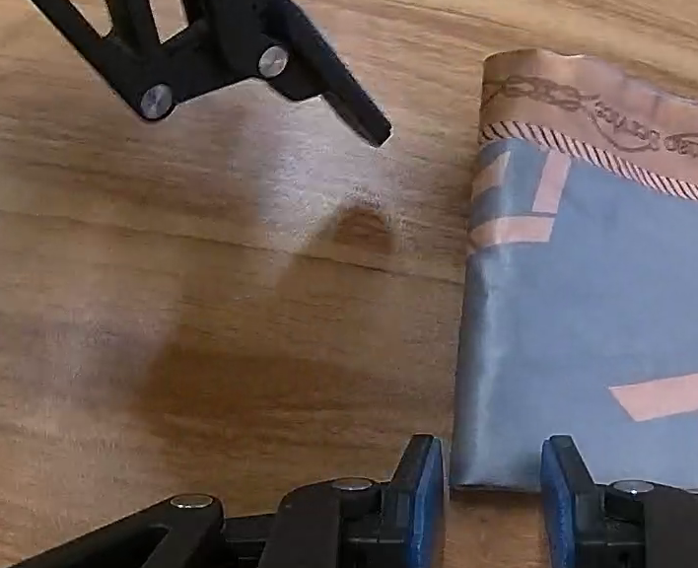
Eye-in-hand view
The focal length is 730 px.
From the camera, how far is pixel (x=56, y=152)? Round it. From the viewpoint of this photo, pixel (x=56, y=152) is 23 centimetres away.
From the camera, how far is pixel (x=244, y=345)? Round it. From the viewpoint of this photo, pixel (x=244, y=345) is 20 centimetres away.
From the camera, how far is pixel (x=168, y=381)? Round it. From the viewpoint of this photo, pixel (x=168, y=381) is 19 centimetres away.
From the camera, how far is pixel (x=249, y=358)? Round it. From the viewpoint of this photo, pixel (x=249, y=358) is 20 centimetres away.
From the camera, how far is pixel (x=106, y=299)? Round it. From the viewpoint of this photo, pixel (x=106, y=299) is 20 centimetres away.
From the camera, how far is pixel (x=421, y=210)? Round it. From the viewpoint of this photo, pixel (x=421, y=210) is 22 centimetres away.
